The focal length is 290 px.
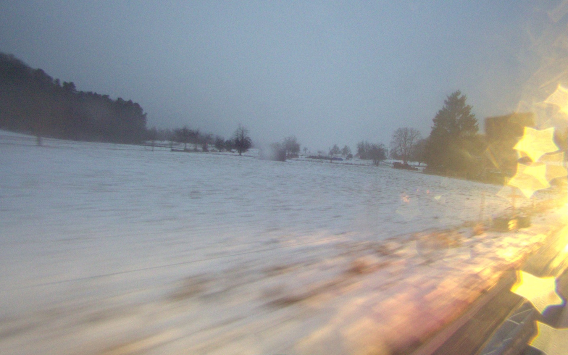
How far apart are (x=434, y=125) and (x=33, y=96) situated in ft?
237

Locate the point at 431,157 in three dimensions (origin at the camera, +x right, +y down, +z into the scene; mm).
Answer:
(34179, -3704, 66347)

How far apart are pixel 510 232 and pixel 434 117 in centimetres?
6820

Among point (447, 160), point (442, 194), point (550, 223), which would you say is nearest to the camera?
point (550, 223)

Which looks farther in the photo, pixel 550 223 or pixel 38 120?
pixel 38 120

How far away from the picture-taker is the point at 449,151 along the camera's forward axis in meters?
63.1

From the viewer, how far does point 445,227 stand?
8.85m

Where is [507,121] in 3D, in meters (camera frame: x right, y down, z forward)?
(7.11, -1.59, 9.20)

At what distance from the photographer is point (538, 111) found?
8.65m

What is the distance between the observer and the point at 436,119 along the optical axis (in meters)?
67.0

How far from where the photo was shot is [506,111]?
9.19 m

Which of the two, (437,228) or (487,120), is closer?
(437,228)

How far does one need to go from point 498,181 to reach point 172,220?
4757 centimetres

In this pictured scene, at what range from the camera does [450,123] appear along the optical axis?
6335 centimetres

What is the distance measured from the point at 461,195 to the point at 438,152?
46992mm

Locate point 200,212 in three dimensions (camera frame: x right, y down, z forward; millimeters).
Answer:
(-2266, 1054, 8340)

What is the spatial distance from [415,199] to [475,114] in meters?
58.1

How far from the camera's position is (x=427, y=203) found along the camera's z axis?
49.7 ft

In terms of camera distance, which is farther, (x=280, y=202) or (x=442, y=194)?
(x=442, y=194)

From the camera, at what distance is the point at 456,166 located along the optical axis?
67.9 meters

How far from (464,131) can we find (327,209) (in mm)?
63270

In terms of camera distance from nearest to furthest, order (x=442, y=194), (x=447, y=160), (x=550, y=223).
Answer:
(x=550, y=223) → (x=442, y=194) → (x=447, y=160)

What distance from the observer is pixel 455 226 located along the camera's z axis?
9.16 metres
